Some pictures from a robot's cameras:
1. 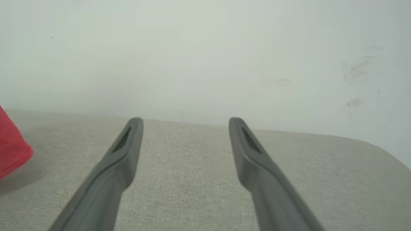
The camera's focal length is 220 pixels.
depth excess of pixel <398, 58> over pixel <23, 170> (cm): 26.0
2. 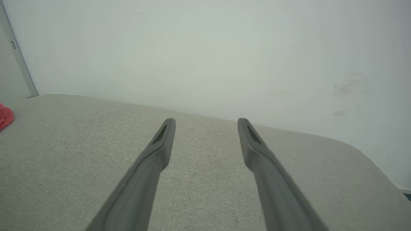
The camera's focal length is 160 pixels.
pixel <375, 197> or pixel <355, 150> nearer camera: pixel <375, 197>
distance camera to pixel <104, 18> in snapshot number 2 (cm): 56.9
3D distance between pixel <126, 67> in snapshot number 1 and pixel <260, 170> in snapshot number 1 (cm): 58.9
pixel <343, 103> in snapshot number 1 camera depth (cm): 61.4
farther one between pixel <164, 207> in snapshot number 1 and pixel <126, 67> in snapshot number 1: pixel <126, 67> in snapshot number 1
